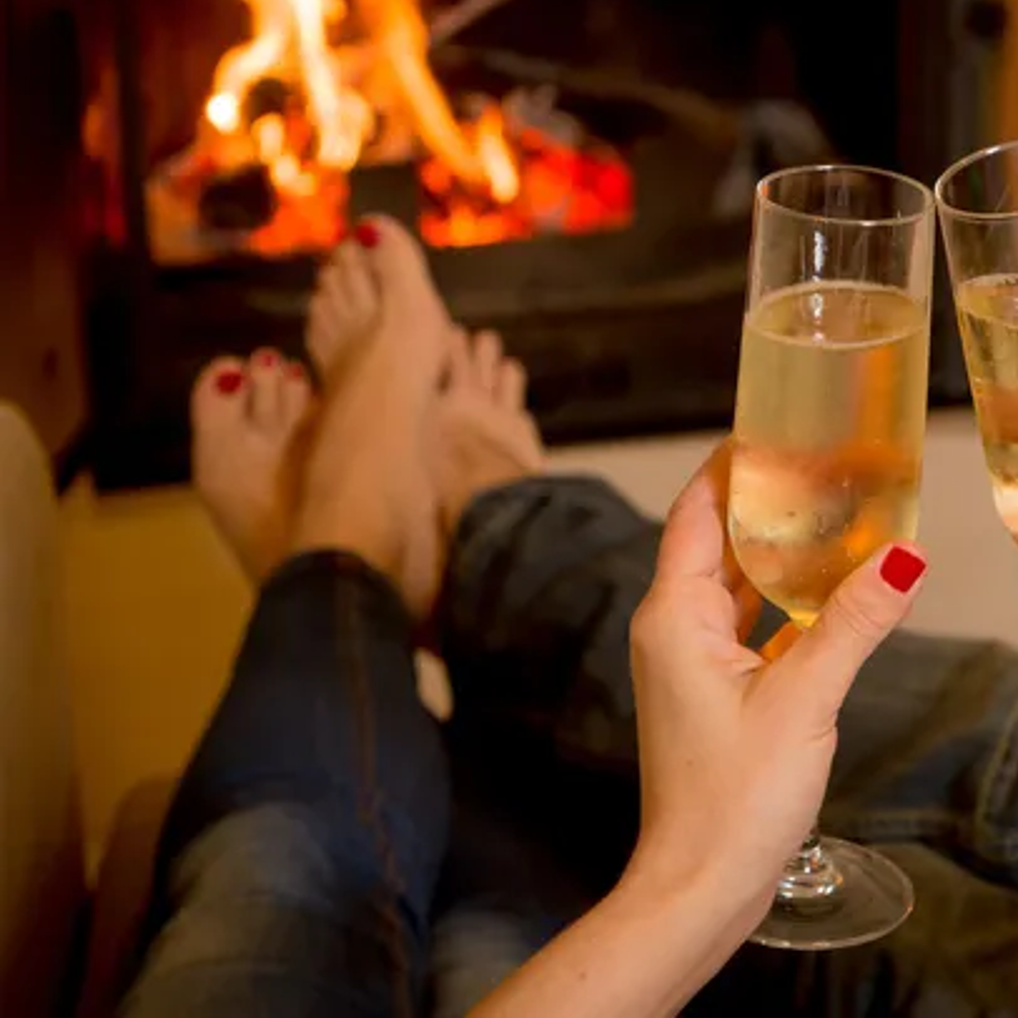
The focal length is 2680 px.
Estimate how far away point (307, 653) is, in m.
0.91
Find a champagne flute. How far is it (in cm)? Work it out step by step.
Location: (833, 452)
Endpoints: (826, 949), (833, 166)
Size in pixels = √((833 - 826)² + (949 - 166)²) = 783 px
Actual size ≈ 20.4 cm
Depth = focal length × actual size / size in pixels = 2680 × 20.4 / 783 = 69.8 cm
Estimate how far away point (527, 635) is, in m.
0.97
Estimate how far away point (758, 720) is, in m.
0.68
